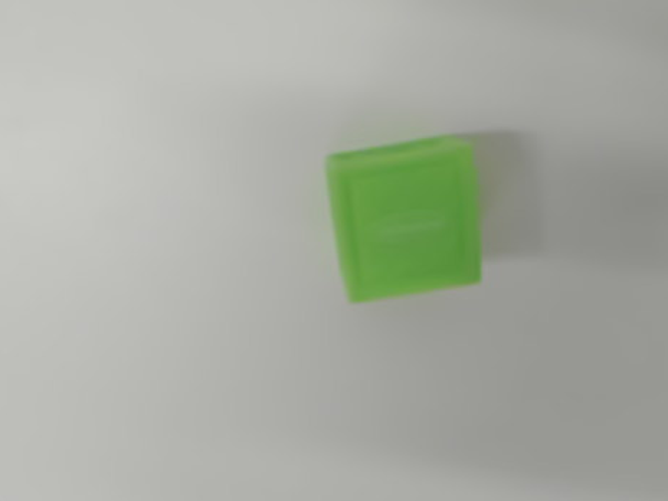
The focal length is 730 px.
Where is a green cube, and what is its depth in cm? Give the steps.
Position in the image: (402, 197)
Opposite edges: (336, 229), (477, 207)
Size in the image = sqrt((477 - 336)^2 + (229 - 207)^2) = 143 px
Physical size: about 5.5 cm
Distance = focal length * physical size / size in the image = 730 * 5.5 / 143 = 28.1 cm
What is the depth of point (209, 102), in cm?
31.6
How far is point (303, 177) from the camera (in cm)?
32.6
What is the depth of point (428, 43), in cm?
31.0
